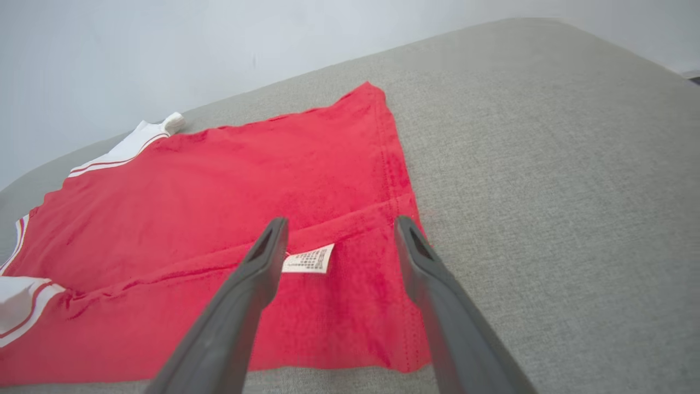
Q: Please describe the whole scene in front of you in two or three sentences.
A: A red garment with white, red-striped trim lies spread out on a grey, fabric-like surface, with a small printed tag showing near its front edge. Two dark gripper fingers reach in from the bottom of the view, over the cloth. Behind the surface is a plain, pale background.
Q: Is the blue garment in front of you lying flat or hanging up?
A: The garment is red, not blue, and it is lying spread out on the surface.
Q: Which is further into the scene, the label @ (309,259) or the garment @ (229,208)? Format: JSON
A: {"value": "garment"}
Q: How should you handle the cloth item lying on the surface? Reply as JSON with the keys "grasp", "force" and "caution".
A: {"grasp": "pinch a fold or an edge of the fabric between both fingers", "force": "gentle but firm enough that the cloth doesn't slip", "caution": "lift slowly and avoid pulling on the small tag"}
